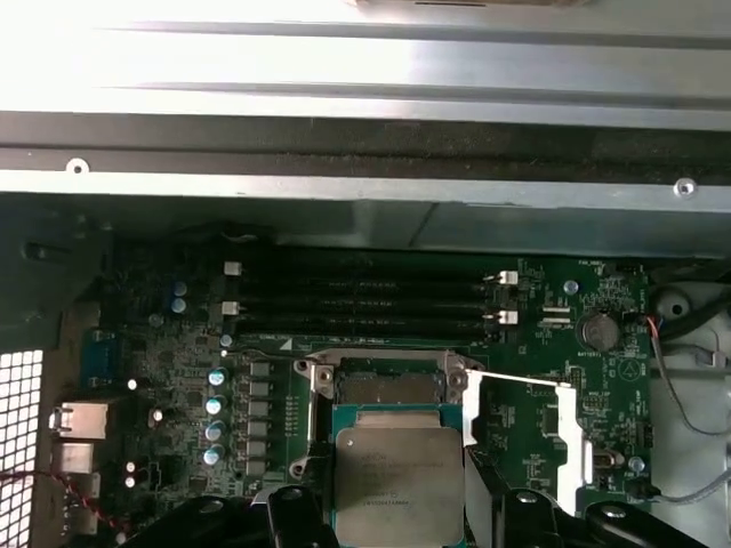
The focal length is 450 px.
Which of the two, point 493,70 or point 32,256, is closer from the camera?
point 32,256

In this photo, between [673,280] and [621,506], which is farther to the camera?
[673,280]

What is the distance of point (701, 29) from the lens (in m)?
0.281

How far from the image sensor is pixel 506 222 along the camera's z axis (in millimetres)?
177

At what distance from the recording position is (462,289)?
24.6cm

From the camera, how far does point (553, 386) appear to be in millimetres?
245

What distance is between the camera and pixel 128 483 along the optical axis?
23.0 centimetres

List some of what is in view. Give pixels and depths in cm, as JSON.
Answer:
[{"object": "cpu", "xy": [398, 473], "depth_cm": 14.4}]

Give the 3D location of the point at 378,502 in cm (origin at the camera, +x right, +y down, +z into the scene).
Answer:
(0.4, 7.1, 14.3)

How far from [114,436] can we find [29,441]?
0.119 feet

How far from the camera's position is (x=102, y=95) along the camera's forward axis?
28.0 cm

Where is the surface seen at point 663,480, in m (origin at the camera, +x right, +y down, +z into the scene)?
(0.170, 0.115, 0.255)

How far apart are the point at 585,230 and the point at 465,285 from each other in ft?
0.240

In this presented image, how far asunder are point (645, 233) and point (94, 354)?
0.898ft

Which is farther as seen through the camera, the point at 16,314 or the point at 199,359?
the point at 199,359

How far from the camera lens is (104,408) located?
216 mm

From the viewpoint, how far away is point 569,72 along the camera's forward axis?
28.0cm
